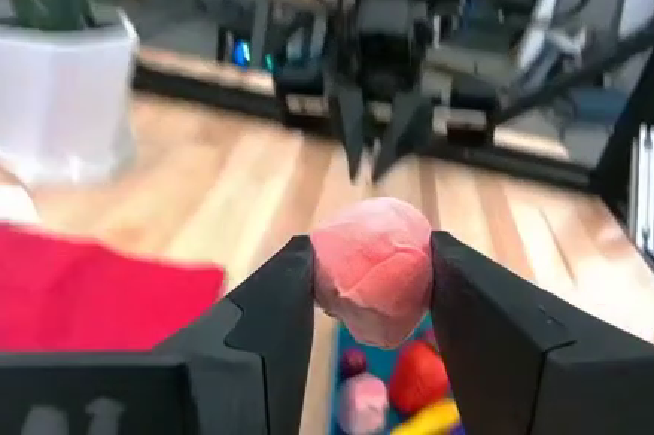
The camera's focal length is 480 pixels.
how far to the red strawberry at x=419, y=385 from the fingertips
Answer in a sentence. The red strawberry at x=419, y=385 is 23.0 cm away.
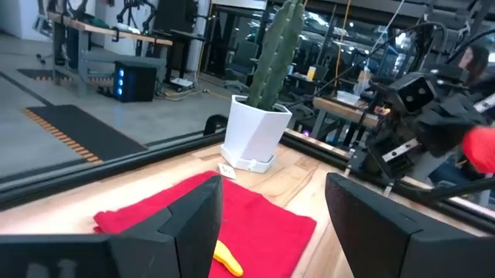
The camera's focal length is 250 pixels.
how far to the white pot at x=257, y=126 from the fingertips
Answer in a sentence. The white pot at x=257, y=126 is 40.8 cm away.
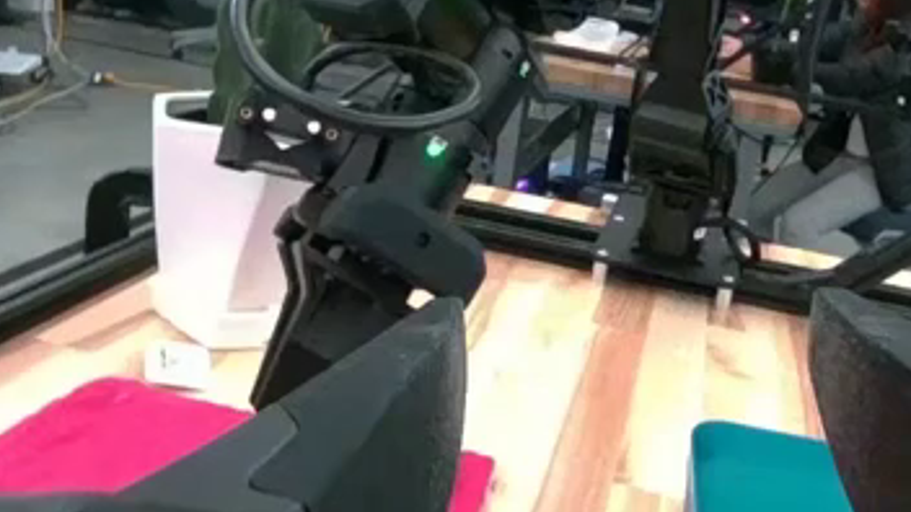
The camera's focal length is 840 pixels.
how far to the red cloth at x=120, y=425 from the fingertips
Answer in a sentence. The red cloth at x=120, y=425 is 40.6 cm away.
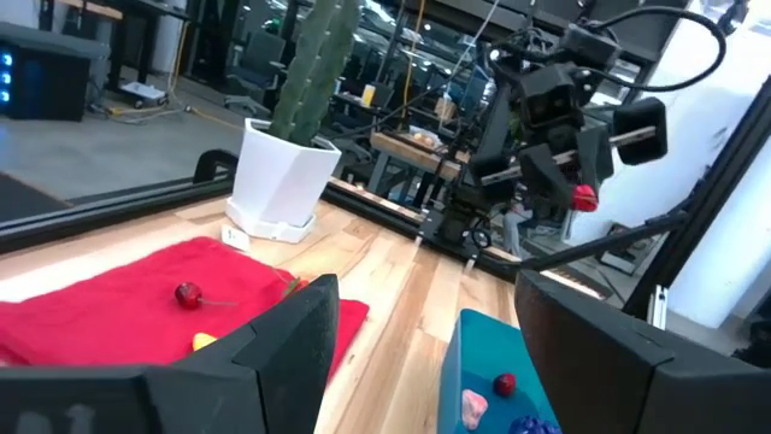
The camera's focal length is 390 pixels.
how far to the white pot at x=284, y=169 from the fingertips
Answer in a sentence. The white pot at x=284, y=169 is 43.6 cm away.
